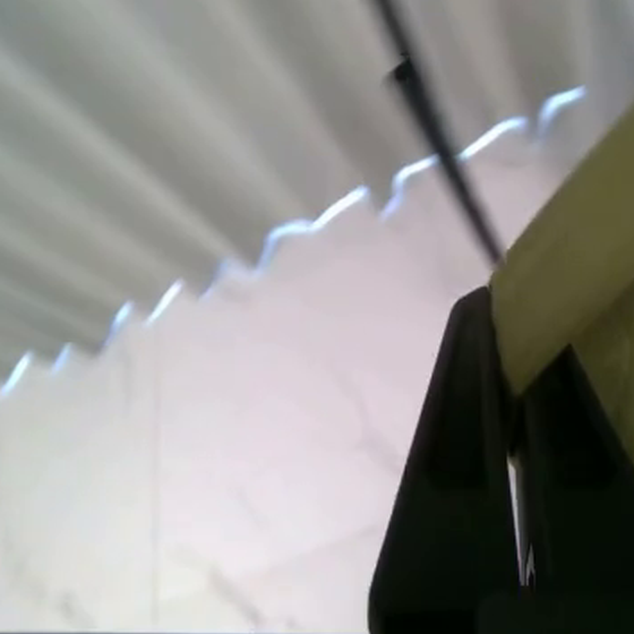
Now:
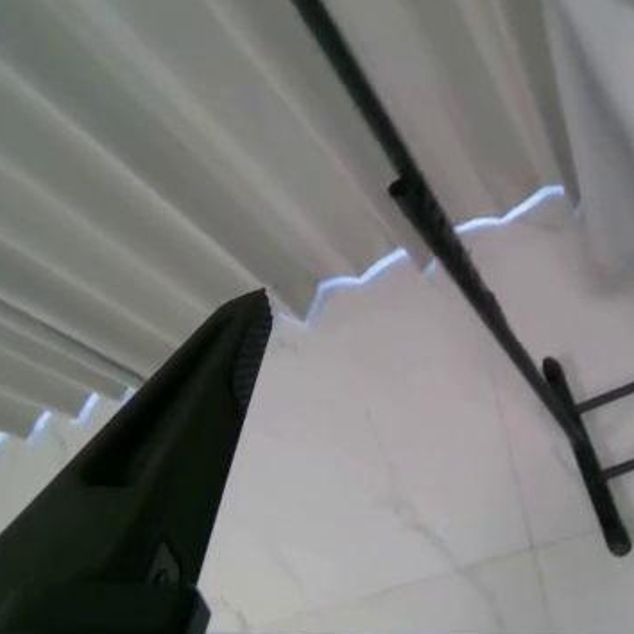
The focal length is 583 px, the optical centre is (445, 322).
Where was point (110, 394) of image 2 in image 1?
[42, 360]
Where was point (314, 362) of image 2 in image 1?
[270, 312]
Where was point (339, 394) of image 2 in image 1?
[301, 342]
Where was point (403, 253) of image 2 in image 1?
[362, 192]
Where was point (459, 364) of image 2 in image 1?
[426, 303]
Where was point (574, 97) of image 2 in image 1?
out of view
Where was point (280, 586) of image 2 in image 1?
[255, 539]
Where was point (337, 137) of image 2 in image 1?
[289, 63]
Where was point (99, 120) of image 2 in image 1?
[16, 39]
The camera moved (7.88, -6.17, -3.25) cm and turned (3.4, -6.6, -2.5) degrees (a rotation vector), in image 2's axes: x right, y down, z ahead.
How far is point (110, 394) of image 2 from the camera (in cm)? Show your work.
In image 1: (42, 360)
Lens distortion: small
Corrected for the turn = (42, 360) rotated by (-3.4, 6.6, 2.5) degrees = (131, 376)
Disparity in x = 131 - 110 = 21 px
Pixels from centre = 131 - 445 = -314 px
Depth = (focal length * move right - pixels from centre * move ahead) / disparity = (583 * 7.88 - (-314) * (-3.25)) / 21 = (4594.04 - 1020.5) / 21 = 3573.54 / 21 = 170.2 cm
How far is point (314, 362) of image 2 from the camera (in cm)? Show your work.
In image 1: (270, 312)
Lens distortion: small
Corrected for the turn = (270, 312) rotated by (-3.4, 6.6, 2.5) degrees = (341, 340)
Disparity in x = 341 - 314 = 27 px
Pixels from centre = 341 - 445 = -104 px
Depth = (focal length * move right - pixels from centre * move ahead) / disparity = (583 * 7.88 - (-104) * (-3.25)) / 27 = (4594.04 - 338) / 27 = 4256.04 / 27 = 157.6 cm
